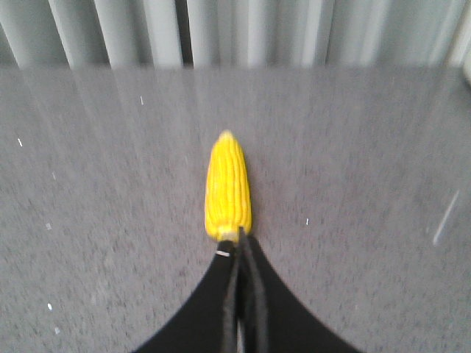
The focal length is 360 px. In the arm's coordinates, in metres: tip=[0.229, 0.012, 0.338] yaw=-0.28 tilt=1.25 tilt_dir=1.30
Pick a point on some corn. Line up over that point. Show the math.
Corn: pixel (228, 187)
Where the gripper would land: below the picture
Gap right in the picture: about -0.019 m
Gap up in the picture: about 0.229 m
Picture right, in the arm's axes = (cos(yaw), sin(yaw)) = (cos(-0.28), sin(-0.28)) = (0.961, -0.276)
Picture up, in the arm's axes = (-sin(yaw), cos(yaw)) = (0.276, 0.961)
Move = gap right * picture right + gap up * picture up = -0.019 * (0.961, -0.276) + 0.229 * (0.276, 0.961) = (0.045, 0.225) m
Goal = tip + move = (0.229, 0.012) + (0.045, 0.225) = (0.274, 0.237) m
Length of the move = sqrt(0.045^2 + 0.225^2) = 0.229 m
Lined up before the move (within 0.02 m)? 0.229 >= 0.02, so no
